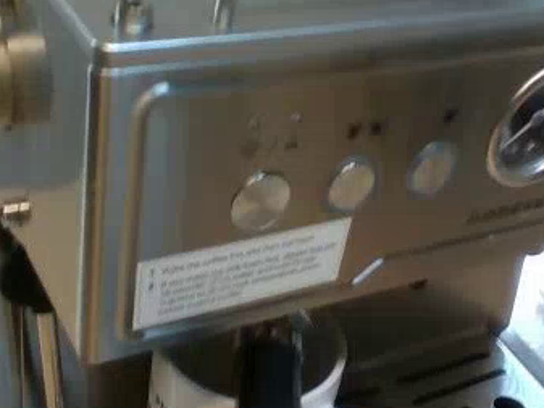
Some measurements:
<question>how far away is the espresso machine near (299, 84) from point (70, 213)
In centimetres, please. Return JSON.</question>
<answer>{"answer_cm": 7.0}</answer>
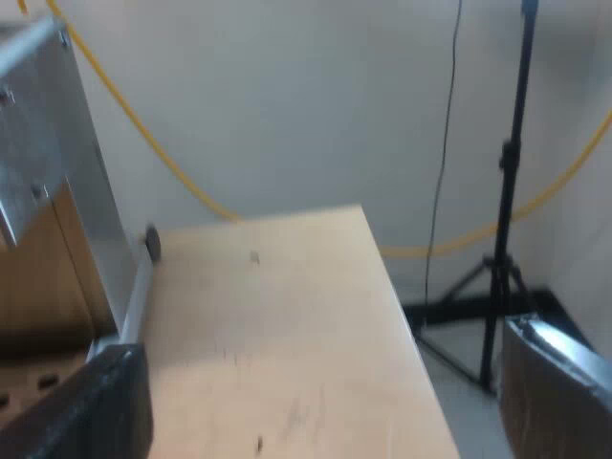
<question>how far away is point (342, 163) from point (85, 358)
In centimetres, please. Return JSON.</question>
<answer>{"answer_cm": 87.1}</answer>
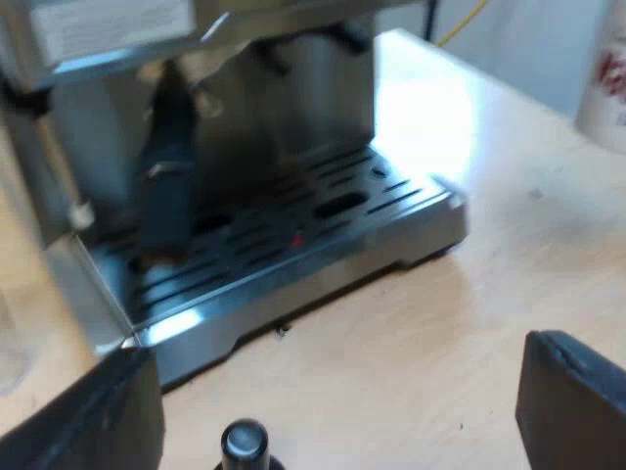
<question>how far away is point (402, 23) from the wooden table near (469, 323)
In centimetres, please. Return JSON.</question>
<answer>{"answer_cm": 122.0}</answer>
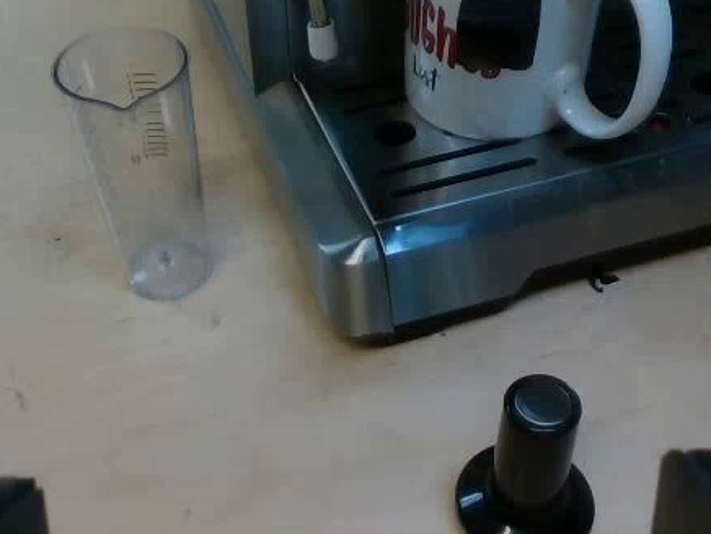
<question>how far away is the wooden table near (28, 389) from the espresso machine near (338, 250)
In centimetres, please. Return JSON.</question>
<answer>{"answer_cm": 14.5}</answer>
